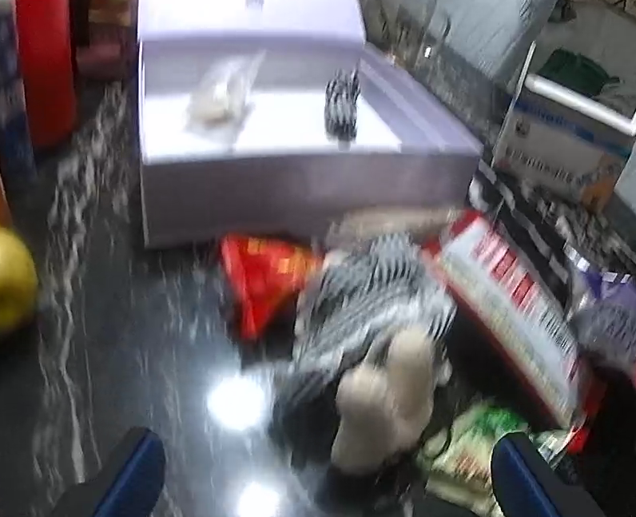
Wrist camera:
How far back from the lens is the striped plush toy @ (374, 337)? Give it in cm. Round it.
I'd estimate 18 centimeters.
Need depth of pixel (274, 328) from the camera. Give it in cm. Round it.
About 25 centimeters from the camera.
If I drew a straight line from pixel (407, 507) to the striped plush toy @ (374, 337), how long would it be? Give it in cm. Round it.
It's about 8 centimeters.
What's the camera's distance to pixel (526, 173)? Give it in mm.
Estimated at 419 millimeters.
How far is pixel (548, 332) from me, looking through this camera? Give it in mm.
Roughly 243 millimeters.
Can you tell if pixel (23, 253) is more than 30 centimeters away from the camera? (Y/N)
N
